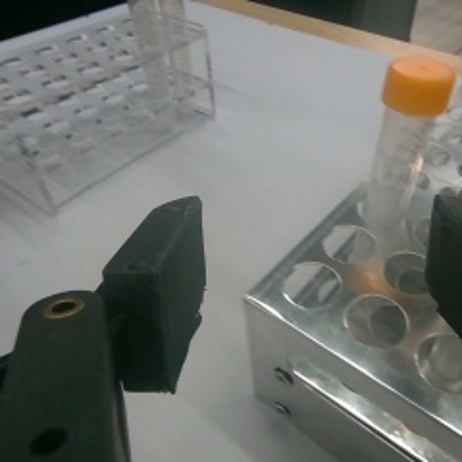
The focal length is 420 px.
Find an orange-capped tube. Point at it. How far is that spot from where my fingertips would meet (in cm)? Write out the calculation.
Where the fingertips would meet: at (319, 255), depth ~ 11.2 cm
Orange-capped tube: at (418, 83), depth ~ 12.2 cm
Forward = object depth - fingertip depth = 12.2 - 11.2 = 1.0 cm
Right of the fingertips ~ 3.0 cm
Down from the fingertips ~ -5.0 cm
Straight-line distance = sqrt(forward**2 + right**2 + down**2) = sqrt(1.0**2 + 3.0**2 + (-5.0)**2) = 5.9 cm
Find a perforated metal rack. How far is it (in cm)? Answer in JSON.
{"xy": [364, 366], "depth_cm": 11.9}
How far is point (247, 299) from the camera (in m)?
0.136
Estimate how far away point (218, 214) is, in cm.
27.0
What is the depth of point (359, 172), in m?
0.303
